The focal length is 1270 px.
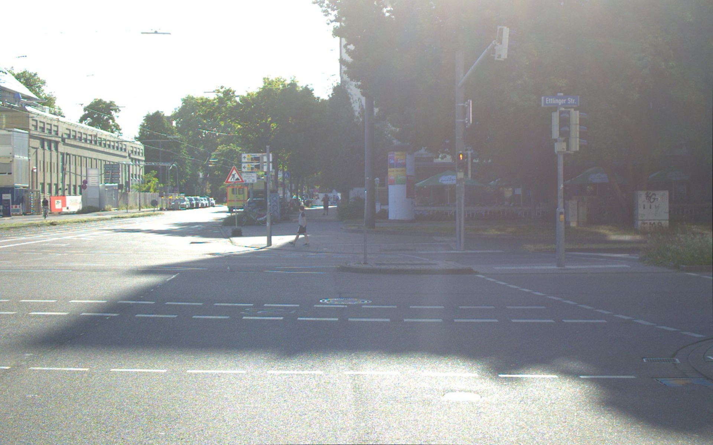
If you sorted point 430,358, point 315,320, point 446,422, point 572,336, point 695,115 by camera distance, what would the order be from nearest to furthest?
point 446,422 < point 430,358 < point 572,336 < point 315,320 < point 695,115

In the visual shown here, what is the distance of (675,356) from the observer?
13185 millimetres

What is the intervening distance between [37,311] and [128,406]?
7616 millimetres

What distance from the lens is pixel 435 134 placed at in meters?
45.7

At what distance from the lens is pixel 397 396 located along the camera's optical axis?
10215 mm

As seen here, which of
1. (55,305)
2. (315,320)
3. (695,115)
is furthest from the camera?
(695,115)

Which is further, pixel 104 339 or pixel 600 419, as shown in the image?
pixel 104 339

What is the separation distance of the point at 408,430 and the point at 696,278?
15.3 m

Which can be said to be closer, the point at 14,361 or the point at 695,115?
the point at 14,361

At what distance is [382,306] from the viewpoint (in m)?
18.3

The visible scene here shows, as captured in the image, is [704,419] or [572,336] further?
[572,336]

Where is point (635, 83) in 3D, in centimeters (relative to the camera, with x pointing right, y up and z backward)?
(948, 451, -4284)

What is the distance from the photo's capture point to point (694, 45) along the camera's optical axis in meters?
41.5

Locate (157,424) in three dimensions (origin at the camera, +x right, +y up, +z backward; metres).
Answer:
(-1.38, -1.44, -8.96)

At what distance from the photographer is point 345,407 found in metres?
9.61

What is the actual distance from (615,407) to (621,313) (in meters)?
7.77

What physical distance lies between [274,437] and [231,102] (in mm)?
70214

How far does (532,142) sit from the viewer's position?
47.8 metres

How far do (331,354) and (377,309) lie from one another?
507 cm

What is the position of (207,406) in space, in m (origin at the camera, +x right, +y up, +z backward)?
(-1.11, -1.43, -9.69)

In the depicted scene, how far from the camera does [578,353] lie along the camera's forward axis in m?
13.4

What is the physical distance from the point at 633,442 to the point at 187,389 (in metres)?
3.77

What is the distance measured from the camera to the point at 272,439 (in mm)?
8302
